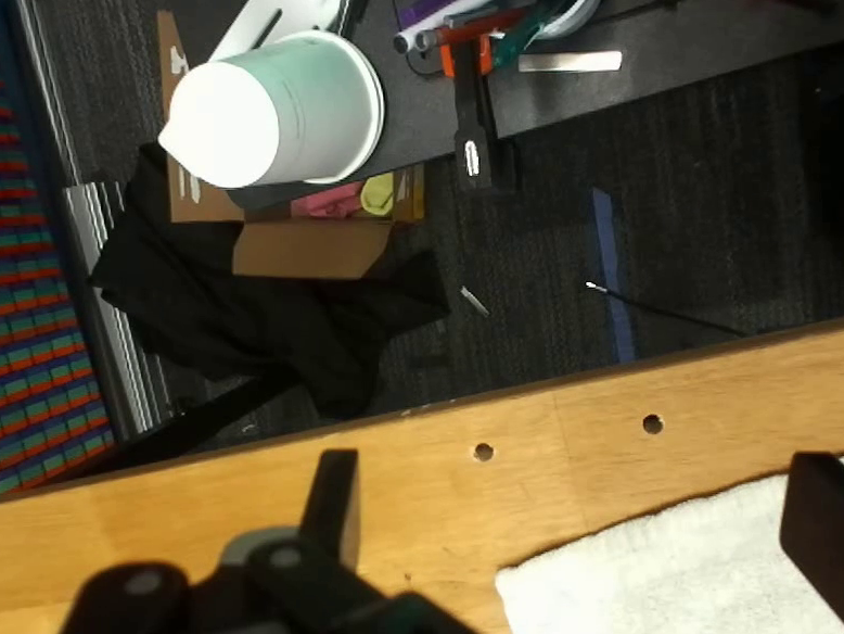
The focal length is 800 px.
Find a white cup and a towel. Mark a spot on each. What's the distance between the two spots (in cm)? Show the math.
White cup: pixel (275, 122), depth ≈ 39.0 cm
Towel: pixel (675, 585), depth ≈ 37.8 cm
Offset across the image ≈ 29.5 cm
Depth offset = 39.0 − 37.8 = 1.2 cm
Distance = √(offset across the image² + depth offset²) = √(29.5² + 1.2²) = 29.5 cm
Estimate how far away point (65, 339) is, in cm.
125.9
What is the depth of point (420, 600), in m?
0.098
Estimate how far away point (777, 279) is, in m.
1.075
